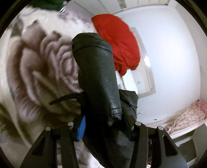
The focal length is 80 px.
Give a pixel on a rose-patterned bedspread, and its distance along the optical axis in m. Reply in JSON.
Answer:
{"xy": [38, 72], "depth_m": 0.224}

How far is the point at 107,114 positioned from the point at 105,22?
1.103 m

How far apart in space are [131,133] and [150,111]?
1.968 m

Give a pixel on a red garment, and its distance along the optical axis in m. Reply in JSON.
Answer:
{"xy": [116, 42], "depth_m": 0.863}

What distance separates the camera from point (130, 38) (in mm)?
917

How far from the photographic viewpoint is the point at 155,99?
1.513 m

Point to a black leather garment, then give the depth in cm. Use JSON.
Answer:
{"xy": [99, 80], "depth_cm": 9.6}

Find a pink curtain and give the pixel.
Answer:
(189,116)

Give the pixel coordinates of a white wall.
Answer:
(168,51)

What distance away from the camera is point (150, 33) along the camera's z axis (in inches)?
45.36

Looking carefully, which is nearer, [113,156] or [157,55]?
[113,156]

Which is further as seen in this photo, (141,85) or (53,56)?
(141,85)

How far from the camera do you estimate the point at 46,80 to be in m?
0.251

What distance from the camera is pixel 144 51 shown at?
1.306 m

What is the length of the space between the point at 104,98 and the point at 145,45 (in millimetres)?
1689

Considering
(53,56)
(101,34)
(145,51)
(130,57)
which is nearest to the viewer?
(53,56)

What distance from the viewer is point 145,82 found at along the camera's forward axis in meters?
1.460

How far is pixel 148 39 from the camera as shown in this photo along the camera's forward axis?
1209 mm

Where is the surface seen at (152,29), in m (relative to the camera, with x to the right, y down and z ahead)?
(1.035, -1.242, 1.107)

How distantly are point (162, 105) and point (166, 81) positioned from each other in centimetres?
57.9

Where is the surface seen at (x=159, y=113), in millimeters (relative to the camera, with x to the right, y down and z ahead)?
(1397, 625, 1556)

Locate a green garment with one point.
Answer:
(49, 5)

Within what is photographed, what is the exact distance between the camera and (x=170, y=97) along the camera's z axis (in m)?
1.376
